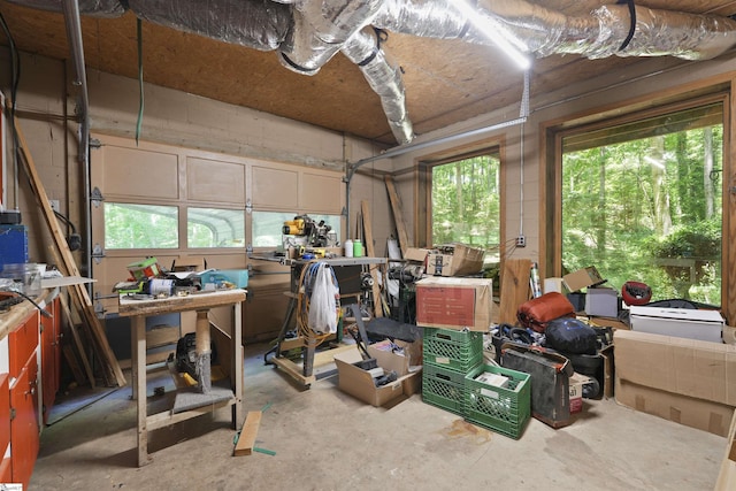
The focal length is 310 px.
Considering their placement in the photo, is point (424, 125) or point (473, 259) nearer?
point (473, 259)

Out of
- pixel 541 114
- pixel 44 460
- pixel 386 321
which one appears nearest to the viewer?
pixel 44 460

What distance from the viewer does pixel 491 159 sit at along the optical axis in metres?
4.13

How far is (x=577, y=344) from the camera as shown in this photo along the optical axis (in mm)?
2357

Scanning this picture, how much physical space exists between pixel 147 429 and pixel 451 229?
160 inches

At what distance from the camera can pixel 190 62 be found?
278 cm

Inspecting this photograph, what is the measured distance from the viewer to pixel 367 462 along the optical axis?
1.69 metres

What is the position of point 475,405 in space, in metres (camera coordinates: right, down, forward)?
(0.71, 1.06, 2.03)

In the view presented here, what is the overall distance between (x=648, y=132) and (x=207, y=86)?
4.46m

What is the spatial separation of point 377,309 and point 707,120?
154 inches

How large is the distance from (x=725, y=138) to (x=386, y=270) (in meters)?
3.57

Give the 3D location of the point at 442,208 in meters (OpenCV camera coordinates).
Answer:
(1.16, -0.57, 4.78)

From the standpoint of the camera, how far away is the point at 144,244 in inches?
123

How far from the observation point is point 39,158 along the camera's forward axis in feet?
8.77

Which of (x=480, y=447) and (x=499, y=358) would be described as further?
(x=499, y=358)

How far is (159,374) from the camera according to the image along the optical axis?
2.79 m

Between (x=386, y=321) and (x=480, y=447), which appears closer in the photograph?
(x=480, y=447)

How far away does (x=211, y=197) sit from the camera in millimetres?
3482

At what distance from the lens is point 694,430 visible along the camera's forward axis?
1.97 m

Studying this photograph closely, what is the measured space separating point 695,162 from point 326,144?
13.0ft

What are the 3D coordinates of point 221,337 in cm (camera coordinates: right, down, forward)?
(-109, 69, 229)

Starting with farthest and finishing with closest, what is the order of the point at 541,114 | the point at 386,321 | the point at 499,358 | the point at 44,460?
the point at 386,321
the point at 541,114
the point at 499,358
the point at 44,460

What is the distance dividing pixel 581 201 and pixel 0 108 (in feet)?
17.2
